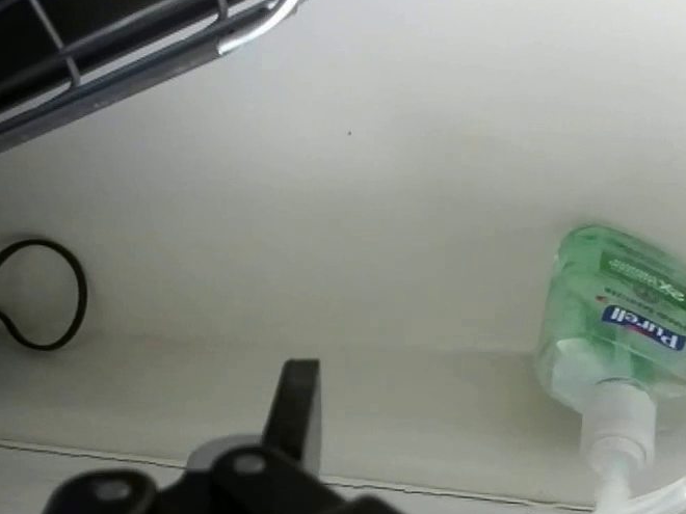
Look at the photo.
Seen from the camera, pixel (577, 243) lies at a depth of 36.4 centimetres.
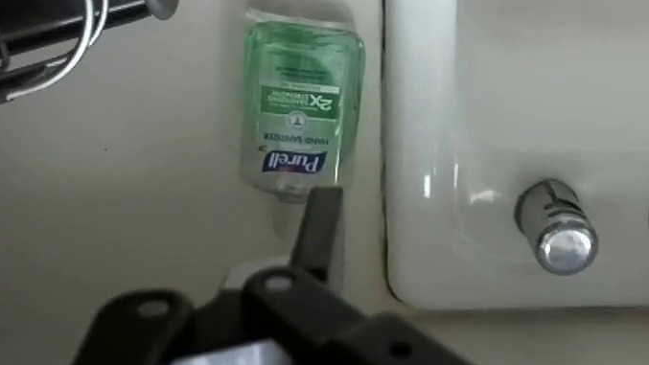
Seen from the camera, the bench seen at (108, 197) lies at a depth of 49.9 centimetres.
